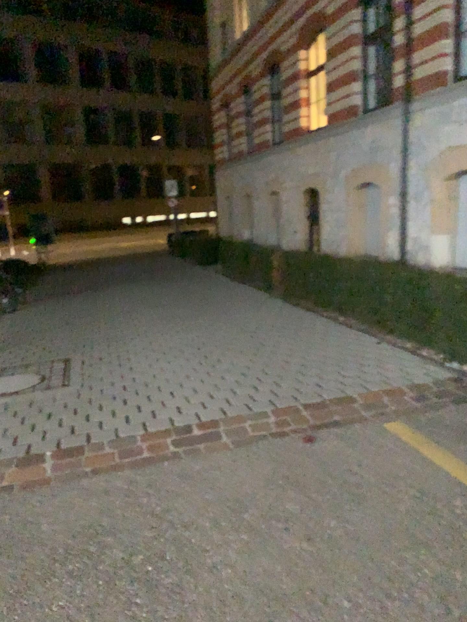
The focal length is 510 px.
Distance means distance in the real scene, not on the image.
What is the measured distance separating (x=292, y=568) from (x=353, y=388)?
2105 mm

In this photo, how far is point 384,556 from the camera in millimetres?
2209

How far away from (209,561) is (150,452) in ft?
3.98

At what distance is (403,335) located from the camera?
16.4ft

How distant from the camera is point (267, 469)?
9.96 feet

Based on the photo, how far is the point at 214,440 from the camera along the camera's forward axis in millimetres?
3502

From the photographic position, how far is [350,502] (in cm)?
262

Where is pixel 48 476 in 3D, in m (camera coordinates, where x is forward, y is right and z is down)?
(3.17, -1.14, 1.07)

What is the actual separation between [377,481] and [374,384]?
1442 mm

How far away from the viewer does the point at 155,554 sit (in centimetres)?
234

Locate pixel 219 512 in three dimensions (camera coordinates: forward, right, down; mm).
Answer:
(2623, -70, 1077)

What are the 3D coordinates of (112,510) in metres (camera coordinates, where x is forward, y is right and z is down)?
(2.74, -0.65, 1.11)

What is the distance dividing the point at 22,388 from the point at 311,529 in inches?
129

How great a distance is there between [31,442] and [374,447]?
238 cm

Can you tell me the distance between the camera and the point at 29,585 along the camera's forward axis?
7.26 ft

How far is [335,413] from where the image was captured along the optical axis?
372 cm

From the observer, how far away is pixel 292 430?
354 cm
